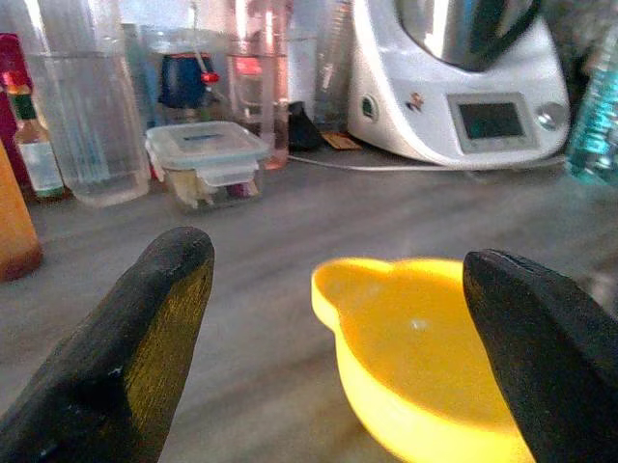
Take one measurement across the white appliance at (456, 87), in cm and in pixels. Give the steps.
True size ≈ 30.6 cm
Endpoints: (353, 75), (567, 100)
Size in the image = √((567 - 353)² + (100 - 75)²) = 215 px
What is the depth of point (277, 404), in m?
0.198
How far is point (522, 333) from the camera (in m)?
0.076
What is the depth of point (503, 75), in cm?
55.6
